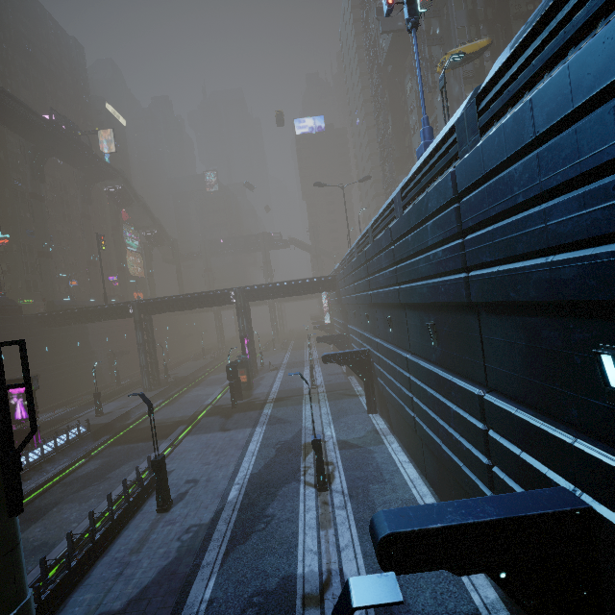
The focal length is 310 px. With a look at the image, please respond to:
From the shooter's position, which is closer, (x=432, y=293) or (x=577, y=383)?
(x=577, y=383)

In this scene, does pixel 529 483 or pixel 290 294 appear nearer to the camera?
pixel 529 483

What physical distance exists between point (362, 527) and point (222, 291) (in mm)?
36161

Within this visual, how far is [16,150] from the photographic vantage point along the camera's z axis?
51.0 meters

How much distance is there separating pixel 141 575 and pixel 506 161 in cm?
1661

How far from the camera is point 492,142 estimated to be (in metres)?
6.37

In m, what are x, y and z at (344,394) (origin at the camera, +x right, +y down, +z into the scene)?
(3.46, 8.14, 28.80)

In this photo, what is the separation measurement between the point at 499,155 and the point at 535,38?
2.01 m

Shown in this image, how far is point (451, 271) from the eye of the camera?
892 centimetres

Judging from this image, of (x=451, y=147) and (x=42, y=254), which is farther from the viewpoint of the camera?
(x=42, y=254)

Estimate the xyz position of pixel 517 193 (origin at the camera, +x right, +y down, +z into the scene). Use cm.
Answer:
(400, -217, 585)

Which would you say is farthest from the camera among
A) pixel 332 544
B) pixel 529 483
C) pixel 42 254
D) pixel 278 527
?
pixel 42 254

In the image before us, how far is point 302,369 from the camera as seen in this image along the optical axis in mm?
42312

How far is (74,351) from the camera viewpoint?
4581cm

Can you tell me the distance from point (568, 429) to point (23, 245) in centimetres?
6936

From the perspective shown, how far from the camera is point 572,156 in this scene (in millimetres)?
4625

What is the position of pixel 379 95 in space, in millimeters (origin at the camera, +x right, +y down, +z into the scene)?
(11386, -33699, 48906)

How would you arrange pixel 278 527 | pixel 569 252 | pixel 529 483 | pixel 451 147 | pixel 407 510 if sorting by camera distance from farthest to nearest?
pixel 278 527 > pixel 451 147 > pixel 529 483 > pixel 407 510 > pixel 569 252

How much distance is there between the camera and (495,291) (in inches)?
272

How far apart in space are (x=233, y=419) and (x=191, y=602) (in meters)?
16.5

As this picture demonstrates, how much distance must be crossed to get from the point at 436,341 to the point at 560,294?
603cm

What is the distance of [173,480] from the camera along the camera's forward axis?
17.2m

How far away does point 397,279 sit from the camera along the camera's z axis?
14172 mm
